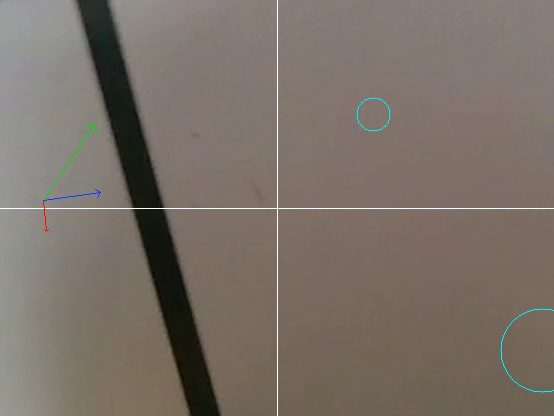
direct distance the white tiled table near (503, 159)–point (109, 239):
0.049 meters.
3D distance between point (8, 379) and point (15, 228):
0.019 meters.
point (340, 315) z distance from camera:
0.090 meters.
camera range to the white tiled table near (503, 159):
0.085 meters.
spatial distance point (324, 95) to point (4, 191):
0.040 meters.
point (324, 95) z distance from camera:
0.087 meters.
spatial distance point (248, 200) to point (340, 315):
0.018 meters.
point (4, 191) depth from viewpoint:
0.094 meters.
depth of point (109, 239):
0.093 meters.
